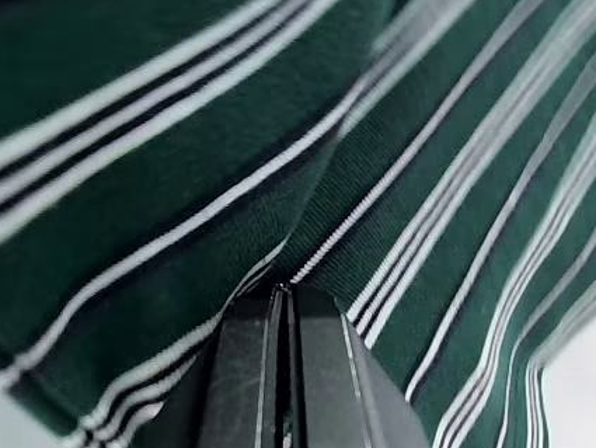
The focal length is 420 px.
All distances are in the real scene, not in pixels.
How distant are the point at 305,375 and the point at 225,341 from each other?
15 mm

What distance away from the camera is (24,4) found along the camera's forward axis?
7.6 cm

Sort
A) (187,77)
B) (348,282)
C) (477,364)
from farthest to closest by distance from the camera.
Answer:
(477,364), (348,282), (187,77)

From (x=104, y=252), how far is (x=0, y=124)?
0.03m

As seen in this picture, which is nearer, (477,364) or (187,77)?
(187,77)

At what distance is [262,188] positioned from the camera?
0.09 m

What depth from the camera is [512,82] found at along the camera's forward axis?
137 mm

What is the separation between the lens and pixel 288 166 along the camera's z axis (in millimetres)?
91

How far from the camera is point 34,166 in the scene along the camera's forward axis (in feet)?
0.25

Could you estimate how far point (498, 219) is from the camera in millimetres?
139

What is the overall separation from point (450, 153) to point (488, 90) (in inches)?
0.94

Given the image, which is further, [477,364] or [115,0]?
[477,364]

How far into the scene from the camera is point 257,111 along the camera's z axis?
85mm

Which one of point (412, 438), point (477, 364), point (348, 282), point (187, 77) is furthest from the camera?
point (477, 364)

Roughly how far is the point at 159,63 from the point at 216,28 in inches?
0.48

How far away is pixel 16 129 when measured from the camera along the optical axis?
0.247 ft

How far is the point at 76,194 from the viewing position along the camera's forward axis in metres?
0.07

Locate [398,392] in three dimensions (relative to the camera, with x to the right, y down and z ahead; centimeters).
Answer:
(1.6, 2.6, 6.4)

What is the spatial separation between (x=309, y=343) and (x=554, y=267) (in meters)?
0.13

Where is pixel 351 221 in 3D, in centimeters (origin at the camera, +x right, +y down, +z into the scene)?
(1.3, -0.1, 10.4)

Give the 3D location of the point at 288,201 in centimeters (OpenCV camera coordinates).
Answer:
(-0.2, -0.5, 9.2)

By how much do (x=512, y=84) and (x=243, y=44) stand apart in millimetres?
94

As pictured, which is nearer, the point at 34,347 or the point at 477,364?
the point at 34,347
